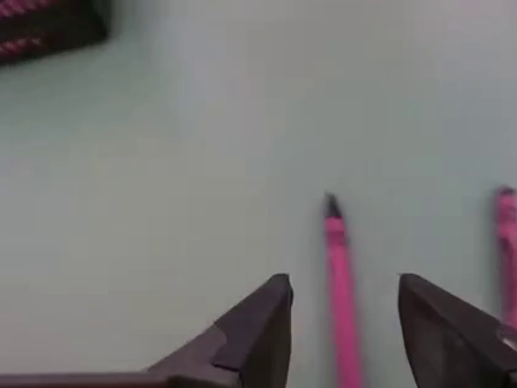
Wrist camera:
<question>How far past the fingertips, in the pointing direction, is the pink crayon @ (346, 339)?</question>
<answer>2.2 centimeters.</answer>
